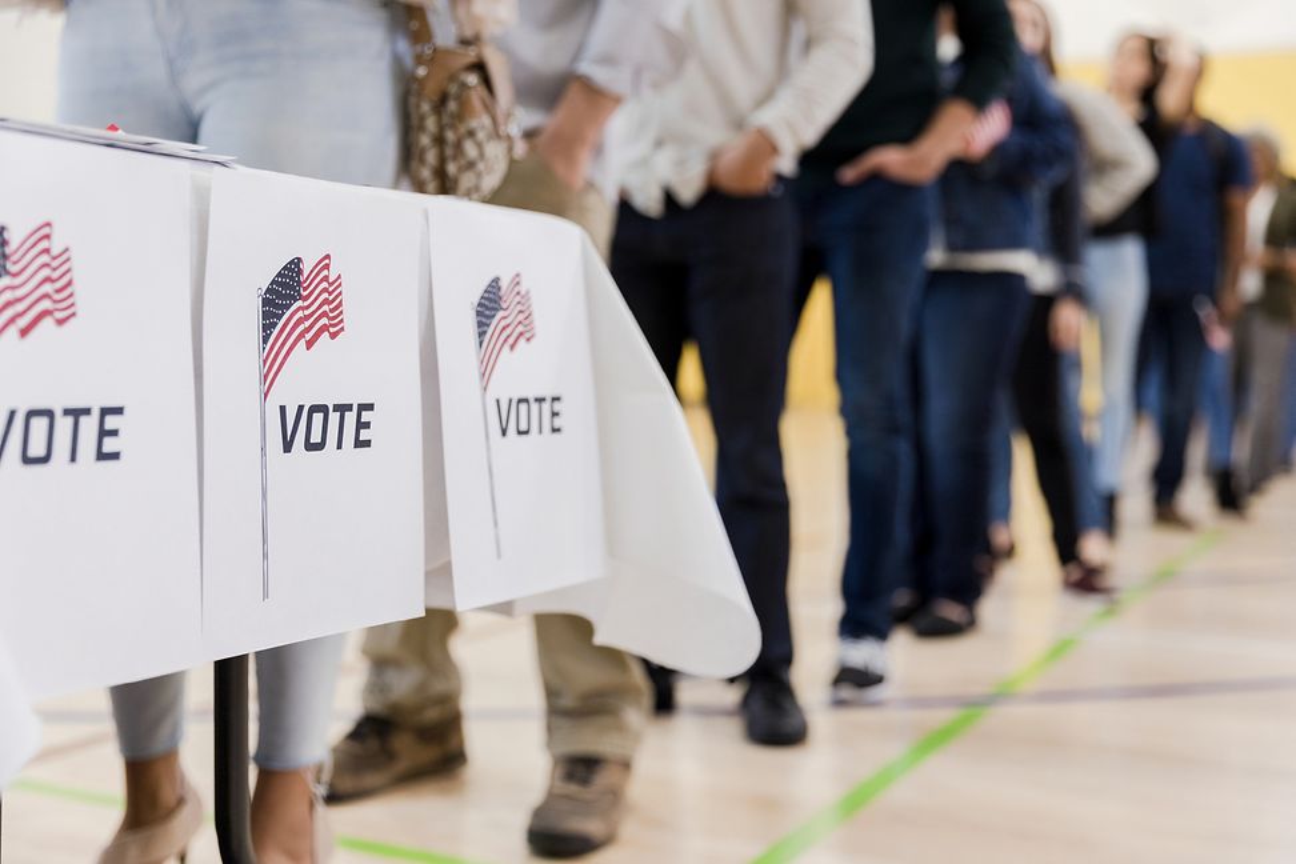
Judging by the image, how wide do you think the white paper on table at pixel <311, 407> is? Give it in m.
0.2 m

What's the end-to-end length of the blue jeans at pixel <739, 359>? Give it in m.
0.8 m

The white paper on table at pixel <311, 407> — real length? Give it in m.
0.5 m

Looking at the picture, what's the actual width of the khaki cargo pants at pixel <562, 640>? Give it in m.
0.4 m

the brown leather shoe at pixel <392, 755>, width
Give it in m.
0.1 m

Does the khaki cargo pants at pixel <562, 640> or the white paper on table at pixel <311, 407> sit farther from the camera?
the khaki cargo pants

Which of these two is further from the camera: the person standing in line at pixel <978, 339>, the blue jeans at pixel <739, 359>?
the person standing in line

